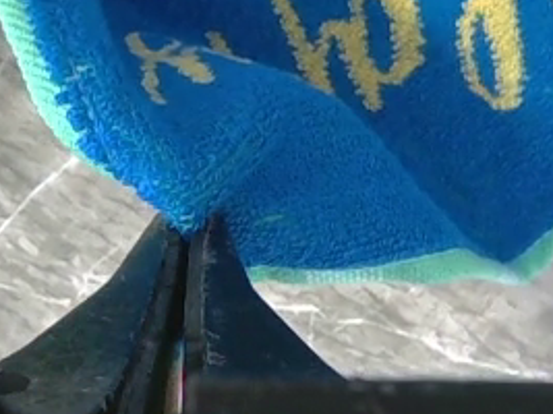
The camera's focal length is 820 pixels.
[request] How far would I have to move to get from pixel column 193, row 365 to pixel column 23, row 150 in a straight line (mm)?
[reply] My estimate is 218 millimetres.
[request] Tell me if pixel column 23, row 150 is beyond 600 millimetres from the camera.
[reply] No
[request] How much extra distance from the camera does pixel column 220, row 5 have compared with pixel column 216, row 245 (mm)?
[reply] Something like 92 millimetres.
[request] Depth reading at pixel column 69, row 195 (mm)?
[reply] 283 millimetres, roughly.
[request] If I'm looking through this camera, how far away is pixel column 65, row 282 (mm)?
[reply] Estimated at 308 millimetres.
[request] Please report how much more distance separates the camera from pixel column 386, row 344 than from pixel column 193, row 365. Measure in mm.
[reply] Approximately 169 millimetres.
